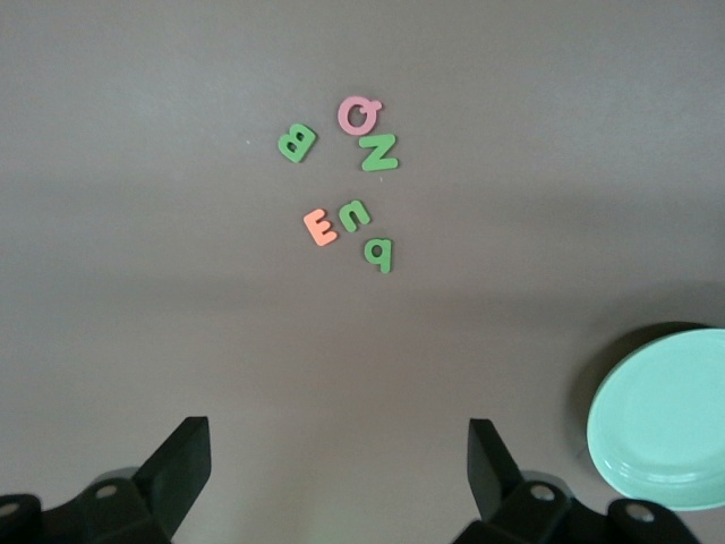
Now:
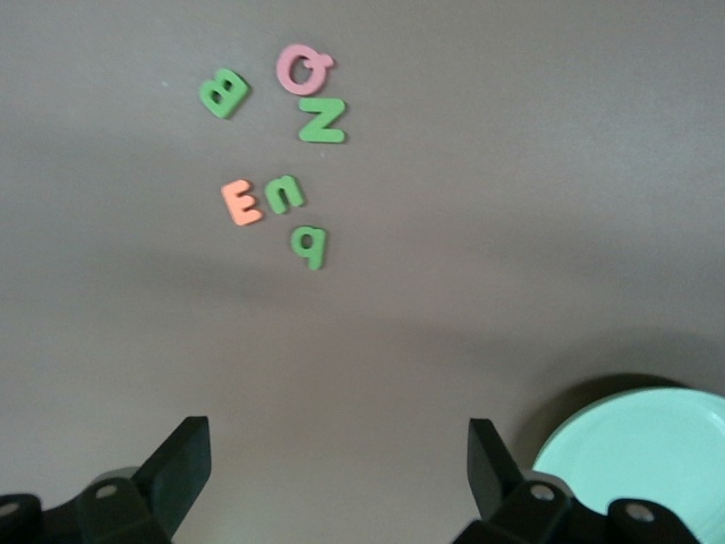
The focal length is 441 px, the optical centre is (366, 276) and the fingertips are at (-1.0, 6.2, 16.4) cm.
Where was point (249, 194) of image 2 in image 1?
[326, 219]
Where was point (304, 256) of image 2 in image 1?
[376, 263]
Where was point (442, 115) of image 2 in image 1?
[474, 133]
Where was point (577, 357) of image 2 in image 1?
[614, 315]
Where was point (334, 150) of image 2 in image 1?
[391, 174]
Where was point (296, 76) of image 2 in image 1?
[353, 121]
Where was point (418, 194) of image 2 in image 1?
[463, 199]
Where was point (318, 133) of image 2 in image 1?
[377, 162]
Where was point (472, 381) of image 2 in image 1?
[527, 347]
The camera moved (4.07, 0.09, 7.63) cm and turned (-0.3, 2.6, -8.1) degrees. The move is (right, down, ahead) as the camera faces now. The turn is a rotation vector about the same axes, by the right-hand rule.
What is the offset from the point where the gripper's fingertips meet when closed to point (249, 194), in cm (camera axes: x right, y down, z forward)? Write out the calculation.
Match in image 1: (326, 219)
Lens distortion: small
With the camera's turn undone = (326, 219) rotated by (0.3, -2.6, 8.1) degrees = (314, 210)
Disparity in x = 314 − 249 = 65 px
Pixels from centre = 314 − 366 = -52 px
Depth = (focal length × move right − pixels from centre × move ahead) ÷ disparity = (441 × 4.07 − (-52) × 7.63) ÷ 65 = (1794.87 − (-396.76)) ÷ 65 = 2191.63 ÷ 65 = 33.7 cm
Right of the camera = (x − centre x) × depth ÷ focal length = (249 − 366) × 33.7 ÷ 441 = -8.9 cm
Down from the camera = (y − centre y) × depth ÷ focal length = (194 − 276) × 33.7 ÷ 441 = -6.3 cm
Offset = (right, down, depth) − fingertips = (-8.9, -6.3, 33.7) − (-1.0, 6.2, 16.4) = (-7.9, -12.5, 17.3) cm
Between the fingers? no
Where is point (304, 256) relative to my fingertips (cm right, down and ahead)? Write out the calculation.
Match in image 1: (376, 263)
Lens distortion: small
With the camera's turn undone = (376, 263) rotated by (0.3, -2.6, 8.1) degrees = (358, 261)
Disparity in x = 358 − 304 = 54 px
Pixels from centre = 358 − 366 = -8 px
Depth = (focal length × move right − pixels from centre × move ahead) ÷ disparity = (441 × 4.07 − (-8) × 7.63) ÷ 54 = (1794.87 − (-61.04)) ÷ 54 = 1855.91 ÷ 54 = 34.4 cm
Right of the camera = (x − centre x) × depth ÷ focal length = (304 − 366) × 34.4 ÷ 441 = -4.8 cm
Down from the camera = (y − centre y) × depth ÷ focal length = (256 − 276) × 34.4 ÷ 441 = -1.6 cm
Offset = (right, down, depth) − fingertips = (-4.8, -1.6, 34.4) − (-1.0, 6.2, 16.4) = (-3.8, -7.8, 18.0) cm
Between the fingers? no
